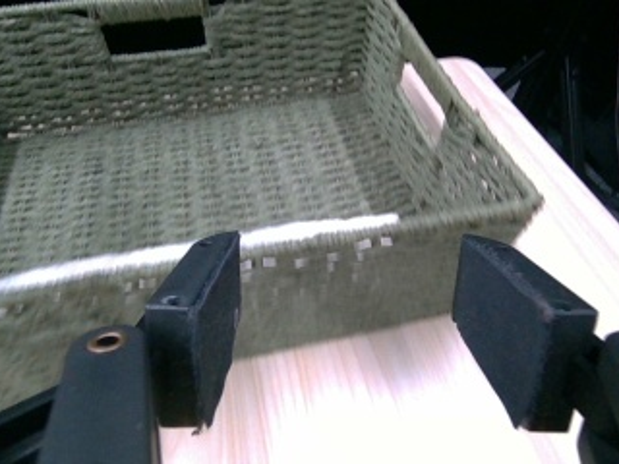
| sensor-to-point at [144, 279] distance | 7 inches |
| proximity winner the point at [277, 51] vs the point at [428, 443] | The point at [428, 443] |
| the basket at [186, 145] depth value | 15 inches |
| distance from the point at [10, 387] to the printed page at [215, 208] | Not in this picture |
